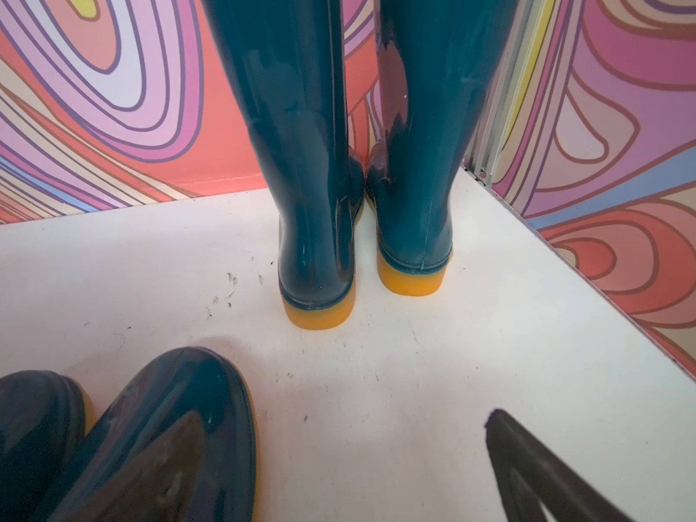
Q1. the depth at the surface at (225, 463) (mm)? A rough figure will do.
A1. 139 millimeters

Q2. How much farther from the viewer is the surface at (107, 69) than the surface at (155, 313) (mm)? A rough figure will do.
A2. 75 millimeters

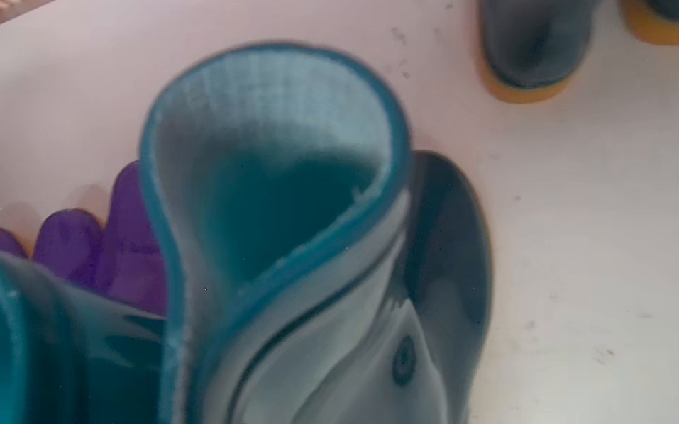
Q3. the depth at the surface at (555, 132) (mm)? A rough figure will do.
A3. 342 millimeters

Q4. How much farther from the viewer is the surface at (64, 118) than the surface at (526, 369) (mm)? A rough figure will do.
A4. 123 millimeters

